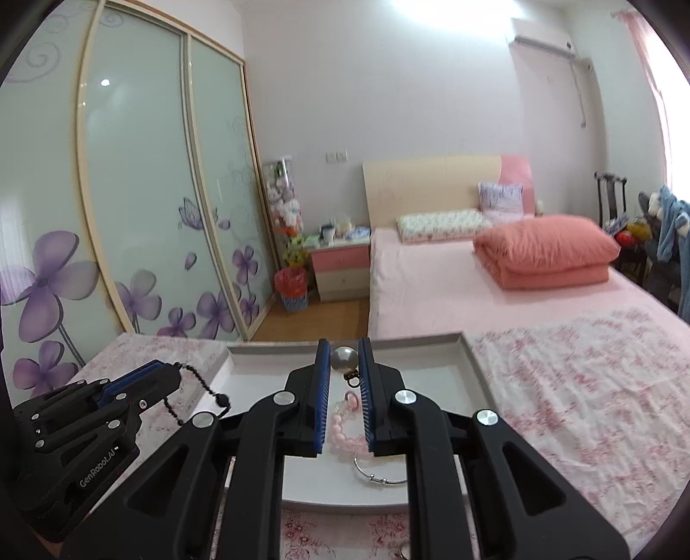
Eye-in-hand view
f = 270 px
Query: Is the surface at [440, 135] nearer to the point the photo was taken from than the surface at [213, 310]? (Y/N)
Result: N
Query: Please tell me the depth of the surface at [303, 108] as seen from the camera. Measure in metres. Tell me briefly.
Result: Estimated at 1.85 m.
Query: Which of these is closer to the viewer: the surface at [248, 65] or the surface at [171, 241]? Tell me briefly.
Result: The surface at [171, 241] is closest.
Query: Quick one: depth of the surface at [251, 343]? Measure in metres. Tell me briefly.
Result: I'd estimate 0.35 m.
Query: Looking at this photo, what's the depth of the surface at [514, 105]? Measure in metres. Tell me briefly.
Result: Roughly 1.58 m.
